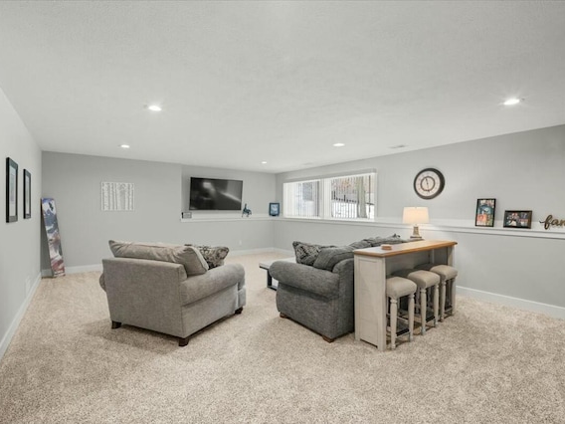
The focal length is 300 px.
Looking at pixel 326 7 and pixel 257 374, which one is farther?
pixel 257 374

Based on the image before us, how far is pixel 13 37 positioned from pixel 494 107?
12.8 ft

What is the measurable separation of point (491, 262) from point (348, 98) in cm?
315

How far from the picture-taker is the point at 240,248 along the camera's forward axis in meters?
7.79

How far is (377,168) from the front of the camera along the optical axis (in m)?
5.65

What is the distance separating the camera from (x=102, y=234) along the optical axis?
5.96 metres

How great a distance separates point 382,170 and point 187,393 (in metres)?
4.77

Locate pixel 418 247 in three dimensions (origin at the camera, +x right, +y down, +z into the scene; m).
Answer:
(1.44, 0.37, 3.11)

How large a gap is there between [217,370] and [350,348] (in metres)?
1.17

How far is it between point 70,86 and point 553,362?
15.3ft

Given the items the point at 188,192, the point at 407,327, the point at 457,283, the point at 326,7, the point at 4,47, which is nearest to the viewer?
the point at 326,7

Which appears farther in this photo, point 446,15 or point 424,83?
point 424,83

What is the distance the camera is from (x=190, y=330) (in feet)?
9.10

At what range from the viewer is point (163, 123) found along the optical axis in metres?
3.62

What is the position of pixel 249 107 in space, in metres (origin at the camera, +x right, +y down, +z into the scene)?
(-0.33, -1.05, 3.02)

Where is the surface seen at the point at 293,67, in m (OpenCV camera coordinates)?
(0.08, -1.05, 2.15)

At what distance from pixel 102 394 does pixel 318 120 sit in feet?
10.3

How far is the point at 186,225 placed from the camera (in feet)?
22.7

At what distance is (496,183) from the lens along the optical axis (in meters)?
4.02

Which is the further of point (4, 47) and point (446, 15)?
point (4, 47)

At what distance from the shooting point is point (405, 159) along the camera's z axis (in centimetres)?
517

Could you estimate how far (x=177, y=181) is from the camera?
6759 mm

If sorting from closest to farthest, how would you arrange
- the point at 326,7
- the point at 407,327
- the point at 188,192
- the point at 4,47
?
the point at 326,7
the point at 4,47
the point at 407,327
the point at 188,192
